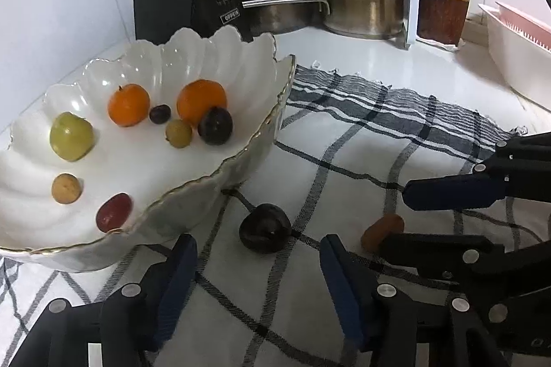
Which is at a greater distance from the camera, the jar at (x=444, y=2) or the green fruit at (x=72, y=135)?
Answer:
jar
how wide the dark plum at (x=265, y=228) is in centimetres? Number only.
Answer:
2.7
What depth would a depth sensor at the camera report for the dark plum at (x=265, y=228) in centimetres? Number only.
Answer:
14.1
